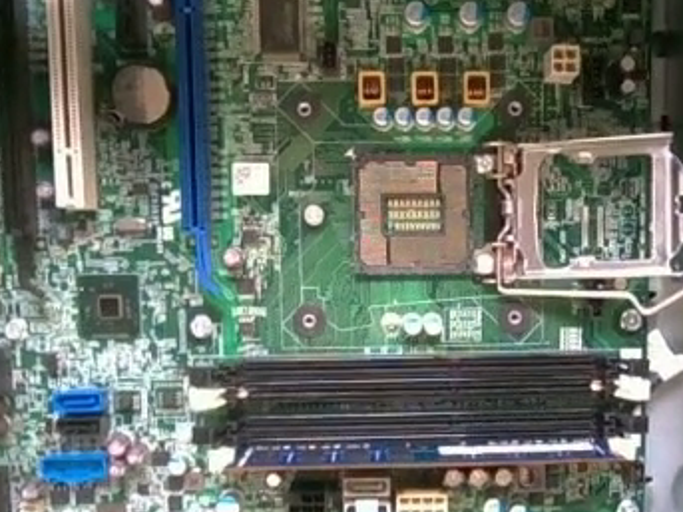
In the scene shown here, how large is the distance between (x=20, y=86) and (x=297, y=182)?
10.0cm

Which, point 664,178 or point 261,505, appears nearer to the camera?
point 664,178

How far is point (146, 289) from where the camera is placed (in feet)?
0.959

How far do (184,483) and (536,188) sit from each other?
0.168 metres

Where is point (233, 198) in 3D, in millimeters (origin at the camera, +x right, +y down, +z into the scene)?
(-38, -20, 291)

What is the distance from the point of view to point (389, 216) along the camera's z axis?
28.8 centimetres

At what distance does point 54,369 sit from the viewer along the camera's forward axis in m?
0.291

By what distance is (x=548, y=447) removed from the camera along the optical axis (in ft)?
0.865

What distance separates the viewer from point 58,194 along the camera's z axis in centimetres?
27.8

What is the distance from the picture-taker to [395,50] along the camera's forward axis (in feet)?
0.946

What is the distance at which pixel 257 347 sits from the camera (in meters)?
0.290

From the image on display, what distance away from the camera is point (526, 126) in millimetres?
286

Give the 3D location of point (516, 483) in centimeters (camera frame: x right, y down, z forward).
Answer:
(6.4, 8.3, 27.8)

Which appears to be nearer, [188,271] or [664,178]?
[664,178]

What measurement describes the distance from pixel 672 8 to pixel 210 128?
17.4 cm

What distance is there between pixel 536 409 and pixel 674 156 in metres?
0.100

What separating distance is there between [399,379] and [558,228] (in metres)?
0.080

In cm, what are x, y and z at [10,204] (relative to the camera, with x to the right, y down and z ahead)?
(-11.5, -1.7, 28.6)

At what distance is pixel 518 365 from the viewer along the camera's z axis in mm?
282
